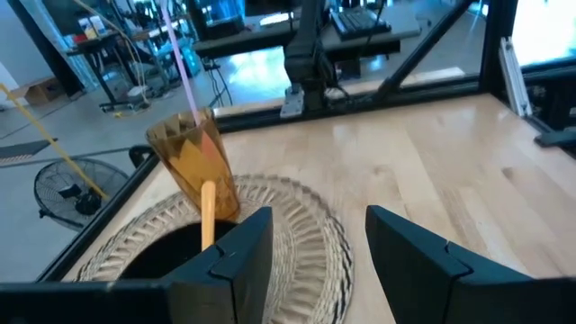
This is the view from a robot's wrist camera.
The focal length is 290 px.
[INFO] sensor-to-surface at (178, 220) distance: 18.3 inches
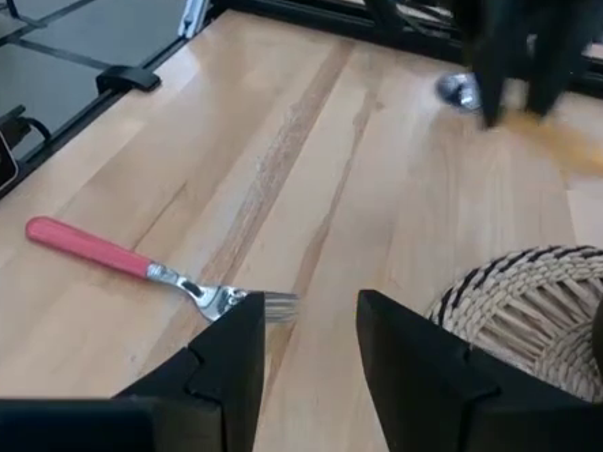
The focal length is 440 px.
[INFO] sensor-to-surface at (473, 131) distance: 18.1 inches
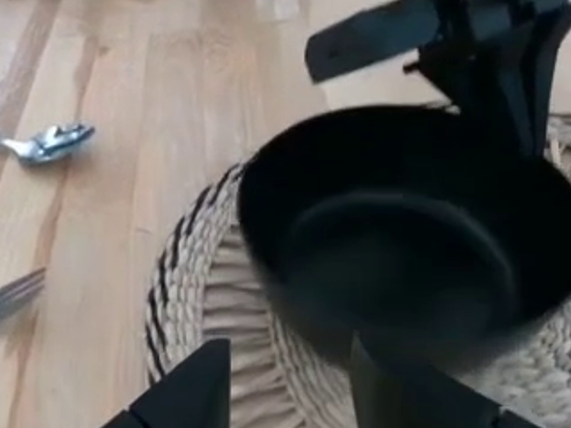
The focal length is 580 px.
[INFO] sensor-to-surface at (491, 115) distance: 11.8 inches
